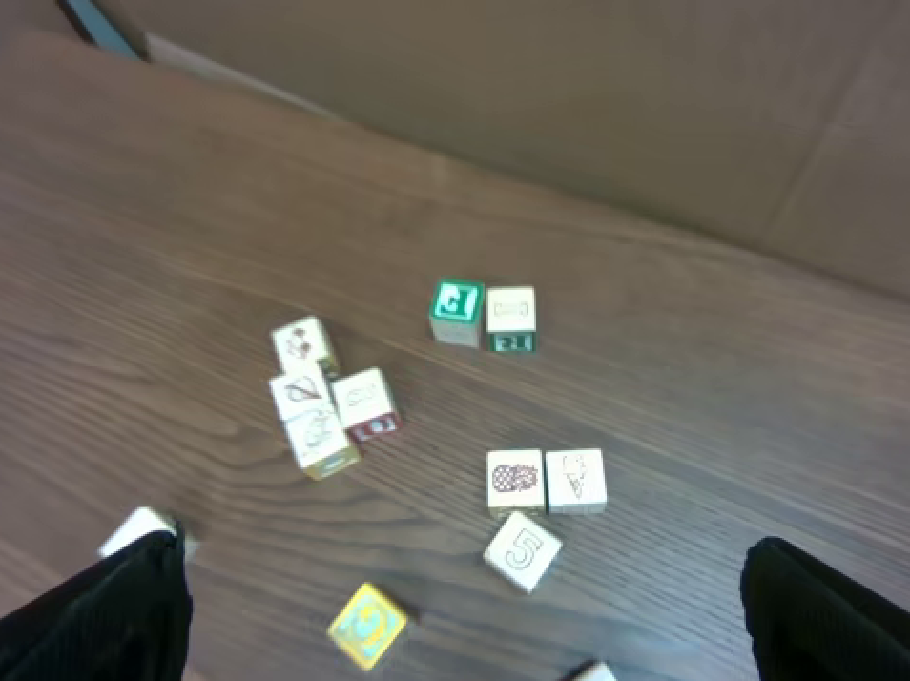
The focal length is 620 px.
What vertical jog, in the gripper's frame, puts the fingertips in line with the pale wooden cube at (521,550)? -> Down: 157 mm
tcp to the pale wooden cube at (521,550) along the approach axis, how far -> 171 mm
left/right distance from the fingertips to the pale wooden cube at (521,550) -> Right: 20 mm
